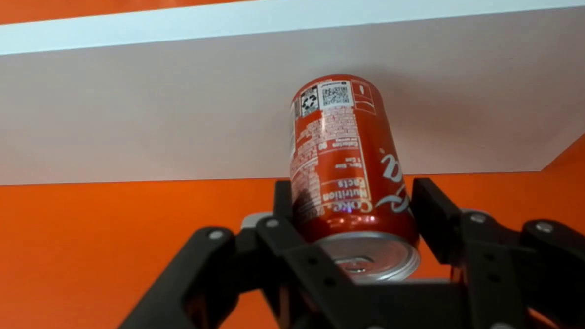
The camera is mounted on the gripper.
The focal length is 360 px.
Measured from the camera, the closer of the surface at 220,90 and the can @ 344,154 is the can @ 344,154.
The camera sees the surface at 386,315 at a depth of 8.6cm.
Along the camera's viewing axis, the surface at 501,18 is 19.1cm out.
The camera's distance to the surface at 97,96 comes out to 26.3cm.
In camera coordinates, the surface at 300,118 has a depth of 19.7cm.
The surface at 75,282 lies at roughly 36.9cm from the camera.
